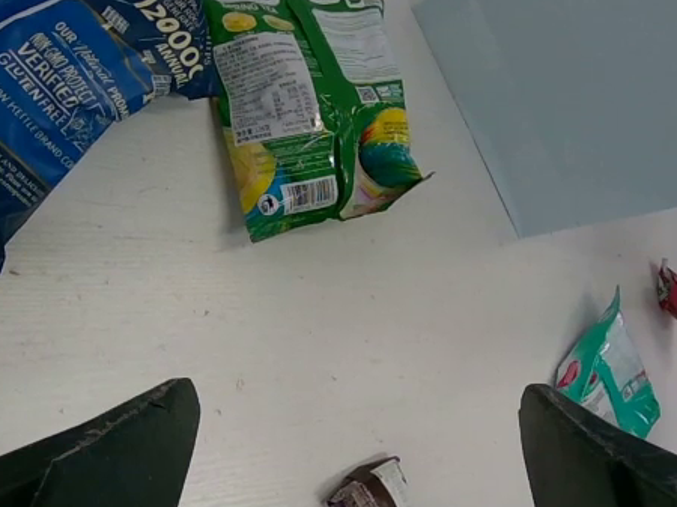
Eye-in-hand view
forward gripper travel left to the bag at column 313, row 116 = 21.8 centimeters
Euclidean distance to the white barcode label at column 316, row 194 from fingertips = 21.5 centimeters
the teal-green packet at column 601, row 375 lateral displacement from the fingertips = 21.1 centimeters to the right
hand lateral shift for the bag at column 313, row 116 = 3.1 centimeters to the left
